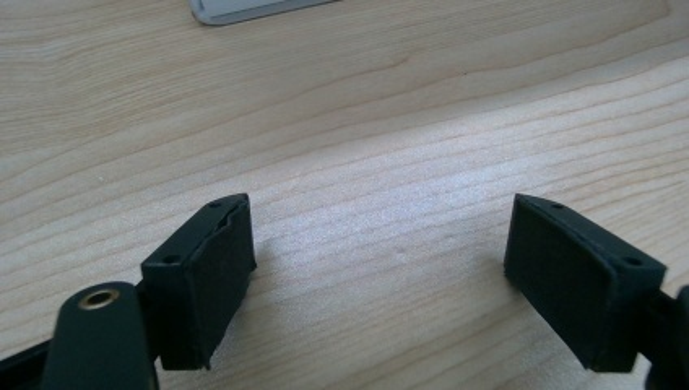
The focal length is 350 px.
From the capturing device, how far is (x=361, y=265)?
0.10 m

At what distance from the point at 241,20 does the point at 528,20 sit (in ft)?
0.43

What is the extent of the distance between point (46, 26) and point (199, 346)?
0.18m

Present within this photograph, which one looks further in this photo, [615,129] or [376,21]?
[376,21]

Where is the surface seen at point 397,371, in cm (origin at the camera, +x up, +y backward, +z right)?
(-4.6, -9.1, 1.4)

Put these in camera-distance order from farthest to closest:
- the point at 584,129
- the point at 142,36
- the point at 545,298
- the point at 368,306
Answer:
the point at 142,36 → the point at 584,129 → the point at 368,306 → the point at 545,298

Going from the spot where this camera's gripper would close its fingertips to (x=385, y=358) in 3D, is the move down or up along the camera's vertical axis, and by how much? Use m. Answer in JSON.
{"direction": "down", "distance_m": 0.036}

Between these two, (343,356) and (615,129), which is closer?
(343,356)

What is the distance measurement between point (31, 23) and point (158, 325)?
177 millimetres

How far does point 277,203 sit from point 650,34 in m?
0.18

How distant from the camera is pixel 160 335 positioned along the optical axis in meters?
0.07

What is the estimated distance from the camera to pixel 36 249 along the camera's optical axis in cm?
10.8

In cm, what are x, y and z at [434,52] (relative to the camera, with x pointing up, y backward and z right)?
(6.0, -14.9, 3.8)

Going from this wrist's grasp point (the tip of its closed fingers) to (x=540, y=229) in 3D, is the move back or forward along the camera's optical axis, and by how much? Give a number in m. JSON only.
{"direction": "back", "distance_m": 0.037}

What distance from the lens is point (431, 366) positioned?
0.301 feet

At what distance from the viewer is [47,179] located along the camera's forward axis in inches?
4.73

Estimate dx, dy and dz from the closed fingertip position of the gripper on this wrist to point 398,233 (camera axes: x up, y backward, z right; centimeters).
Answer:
(-0.4, 0.3, 0.7)

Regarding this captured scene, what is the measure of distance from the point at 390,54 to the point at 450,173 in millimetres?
62

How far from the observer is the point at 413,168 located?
121mm

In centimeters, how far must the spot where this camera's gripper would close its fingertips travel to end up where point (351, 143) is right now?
3.0

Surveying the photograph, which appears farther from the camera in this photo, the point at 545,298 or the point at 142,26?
the point at 142,26

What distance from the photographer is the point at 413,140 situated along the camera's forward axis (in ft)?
0.42

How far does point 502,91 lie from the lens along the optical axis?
0.454ft

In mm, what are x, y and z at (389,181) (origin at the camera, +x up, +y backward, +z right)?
(5, -119, 15)

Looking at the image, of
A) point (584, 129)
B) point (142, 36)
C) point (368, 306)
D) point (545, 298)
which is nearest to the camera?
point (545, 298)

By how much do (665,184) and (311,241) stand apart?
0.12 meters

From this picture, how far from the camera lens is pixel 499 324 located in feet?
0.32
